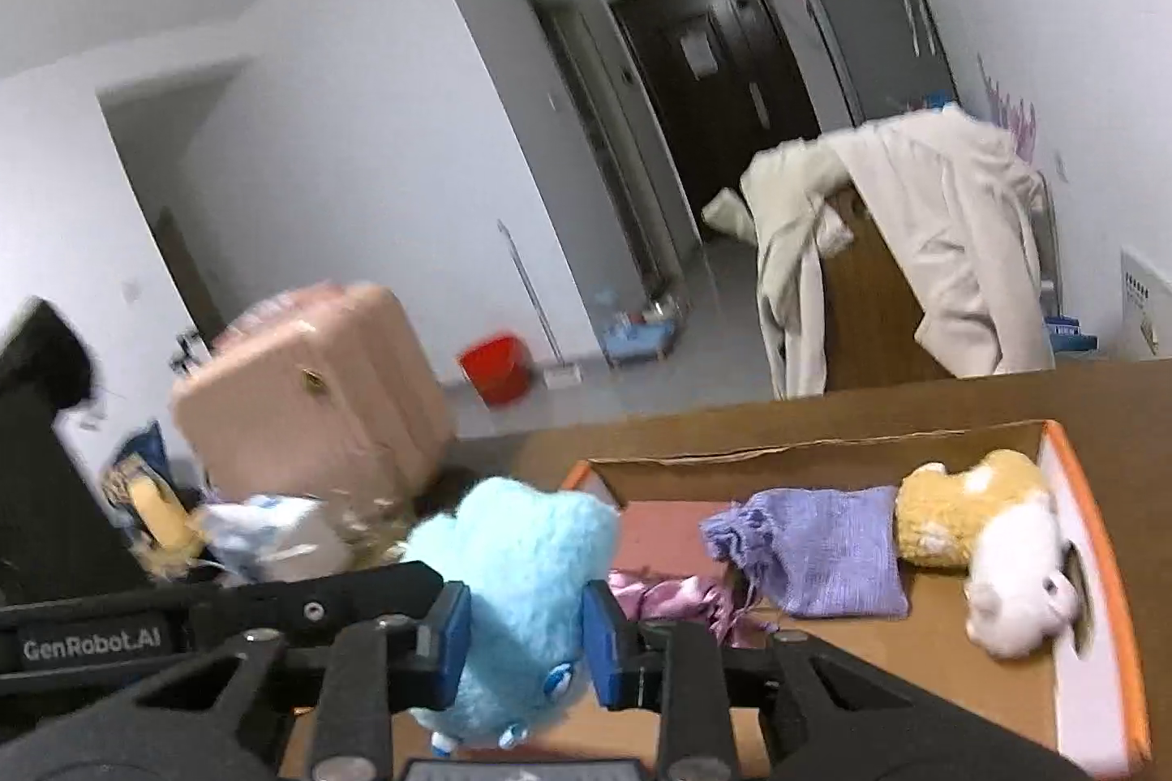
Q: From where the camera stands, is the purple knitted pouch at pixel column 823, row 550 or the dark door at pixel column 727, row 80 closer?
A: The purple knitted pouch, I think.
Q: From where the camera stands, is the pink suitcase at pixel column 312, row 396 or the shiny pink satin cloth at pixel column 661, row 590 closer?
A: The shiny pink satin cloth, I think.
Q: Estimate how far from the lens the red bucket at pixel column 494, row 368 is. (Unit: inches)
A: It's roughly 116.9 inches from the lens.
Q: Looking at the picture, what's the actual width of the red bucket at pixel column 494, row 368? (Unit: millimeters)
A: 331 millimeters, roughly.
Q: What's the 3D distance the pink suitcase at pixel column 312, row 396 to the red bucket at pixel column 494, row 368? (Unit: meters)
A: About 2.433 meters, straight-line.
